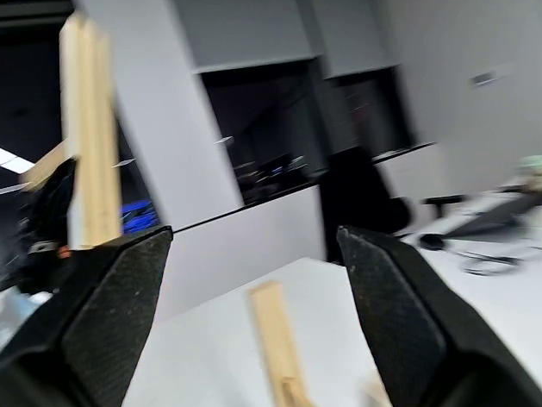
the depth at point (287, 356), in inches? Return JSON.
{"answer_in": 10.4}

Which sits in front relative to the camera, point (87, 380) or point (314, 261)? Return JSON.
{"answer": "point (87, 380)"}

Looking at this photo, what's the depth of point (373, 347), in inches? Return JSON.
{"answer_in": 2.9}

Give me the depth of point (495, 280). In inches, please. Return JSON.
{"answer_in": 21.9}

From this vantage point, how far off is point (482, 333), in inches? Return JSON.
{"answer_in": 2.0}

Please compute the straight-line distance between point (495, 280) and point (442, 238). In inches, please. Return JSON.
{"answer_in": 10.0}

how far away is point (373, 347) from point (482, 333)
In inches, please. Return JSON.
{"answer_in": 1.2}

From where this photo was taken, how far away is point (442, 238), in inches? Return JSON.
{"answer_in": 31.4}

